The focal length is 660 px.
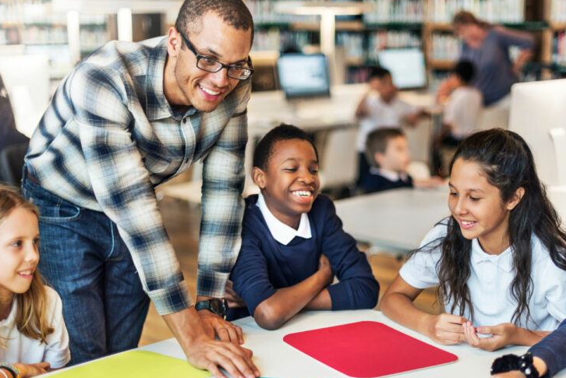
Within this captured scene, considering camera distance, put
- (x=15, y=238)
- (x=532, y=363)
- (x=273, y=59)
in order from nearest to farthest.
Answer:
(x=532, y=363) → (x=15, y=238) → (x=273, y=59)

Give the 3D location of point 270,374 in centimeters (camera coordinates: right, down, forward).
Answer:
(-2, 34, 121)

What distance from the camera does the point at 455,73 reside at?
588cm

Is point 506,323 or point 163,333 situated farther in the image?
point 163,333

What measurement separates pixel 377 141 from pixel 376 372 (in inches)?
107

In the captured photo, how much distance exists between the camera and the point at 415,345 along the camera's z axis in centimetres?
135

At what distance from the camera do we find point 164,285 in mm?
1329

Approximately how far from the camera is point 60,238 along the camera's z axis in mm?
1559

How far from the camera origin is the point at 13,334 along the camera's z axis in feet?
4.47

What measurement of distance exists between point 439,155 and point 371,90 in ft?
3.65

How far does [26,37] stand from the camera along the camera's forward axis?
5.93 meters

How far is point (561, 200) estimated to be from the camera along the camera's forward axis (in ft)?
6.88

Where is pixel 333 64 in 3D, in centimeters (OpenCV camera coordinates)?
(47, -117, 621)

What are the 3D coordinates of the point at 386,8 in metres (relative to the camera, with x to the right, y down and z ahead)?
(1.18, -2.06, 7.59)

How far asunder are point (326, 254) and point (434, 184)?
1926 mm

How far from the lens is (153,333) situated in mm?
3023

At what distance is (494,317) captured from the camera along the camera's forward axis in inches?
58.9

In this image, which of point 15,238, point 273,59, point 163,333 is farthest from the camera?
point 273,59

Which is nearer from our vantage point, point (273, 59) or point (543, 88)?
point (543, 88)

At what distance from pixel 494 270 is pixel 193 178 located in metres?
4.10

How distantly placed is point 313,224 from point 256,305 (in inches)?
12.9

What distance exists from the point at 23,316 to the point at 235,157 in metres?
0.59
